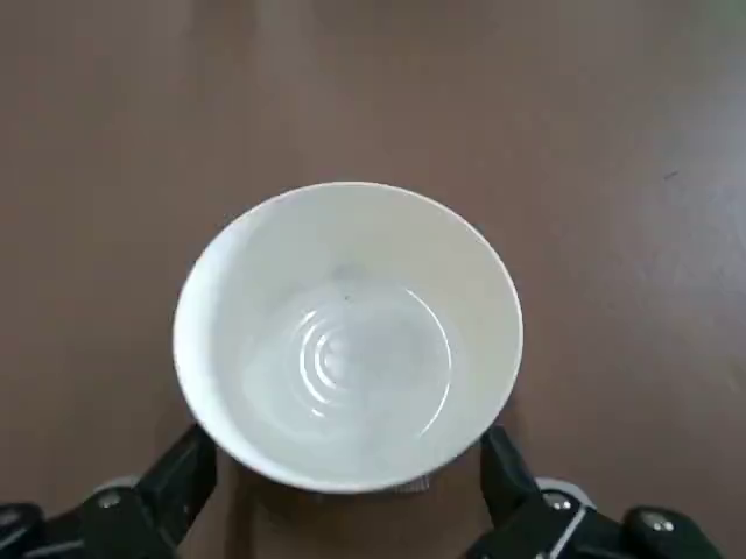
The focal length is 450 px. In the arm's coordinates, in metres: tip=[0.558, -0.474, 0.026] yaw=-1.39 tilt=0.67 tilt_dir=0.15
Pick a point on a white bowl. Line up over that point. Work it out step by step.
White bowl: pixel (347, 338)
Spot straight below the gripper: (351, 433)
Error right in the image ≈ -0.002 m
Error up in the image ≈ 0.036 m
Image right, in the arm's axes = (cos(yaw), sin(yaw)) = (cos(-1.39), sin(-1.39)) = (0.180, -0.984)
Image up, in the arm's axes = (-sin(yaw), cos(yaw)) = (0.984, 0.180)
Move = error right * image right + error up * image up = -0.002 * (0.180, -0.984) + 0.036 * (0.984, 0.180) = (0.035, 0.008) m
Target = tip + move = (0.558, -0.474) + (0.035, 0.008) = (0.593, -0.466) m
Distance to move = sqrt(0.035^2 + 0.008^2) = 0.036 m
Lined up already (within 0.02 m)? 0.036 >= 0.02, so no
